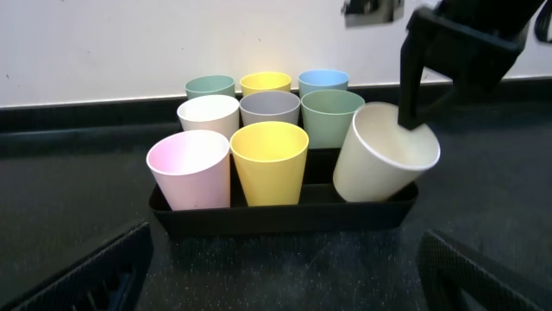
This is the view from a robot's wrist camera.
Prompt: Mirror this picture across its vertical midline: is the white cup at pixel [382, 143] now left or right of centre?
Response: left

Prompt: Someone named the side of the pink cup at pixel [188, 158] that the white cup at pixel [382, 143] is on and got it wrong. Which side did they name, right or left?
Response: left

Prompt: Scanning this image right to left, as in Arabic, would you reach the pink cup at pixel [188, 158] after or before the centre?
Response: after

